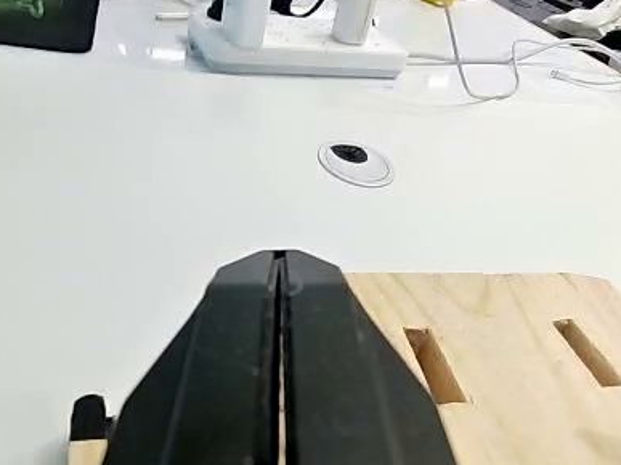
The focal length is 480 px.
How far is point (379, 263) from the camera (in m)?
0.280
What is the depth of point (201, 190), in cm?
30.0
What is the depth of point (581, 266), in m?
0.321
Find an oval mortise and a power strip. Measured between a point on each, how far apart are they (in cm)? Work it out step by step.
Oval mortise: pixel (588, 351), depth ≈ 22.9 cm
Power strip: pixel (299, 47), depth ≈ 45.9 cm
Gap across the image ≈ 26.2 cm
Depth gap = 45.9 - 22.9 = 23.0 cm
Total distance = √(gap across the image² + depth gap²) = √(26.2² + 23.0²) = 34.9 cm
